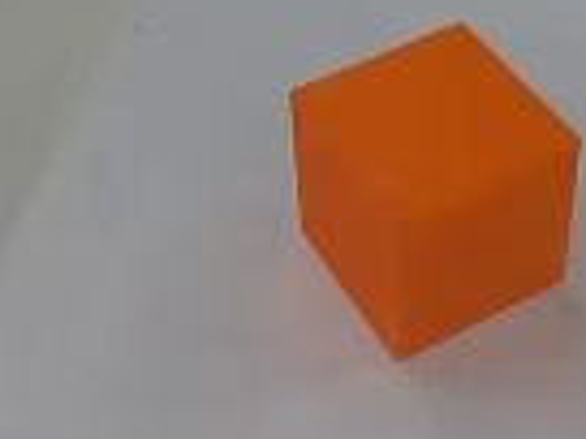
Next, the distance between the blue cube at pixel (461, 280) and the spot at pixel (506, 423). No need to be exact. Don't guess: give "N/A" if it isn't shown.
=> N/A
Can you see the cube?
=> Yes.
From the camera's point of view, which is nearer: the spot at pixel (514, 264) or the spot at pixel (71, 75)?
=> The spot at pixel (514, 264).
